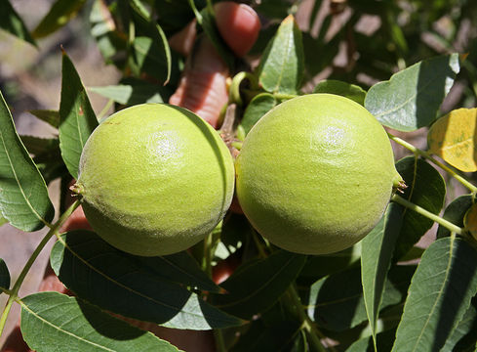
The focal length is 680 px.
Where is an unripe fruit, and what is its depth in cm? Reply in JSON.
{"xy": [315, 174], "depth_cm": 18.0}
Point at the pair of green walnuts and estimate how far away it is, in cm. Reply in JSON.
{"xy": [271, 176], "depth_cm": 18.5}
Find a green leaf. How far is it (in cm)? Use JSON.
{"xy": [130, 286], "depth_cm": 19.6}
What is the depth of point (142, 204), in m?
0.179
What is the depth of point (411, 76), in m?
0.215
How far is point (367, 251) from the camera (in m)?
0.201
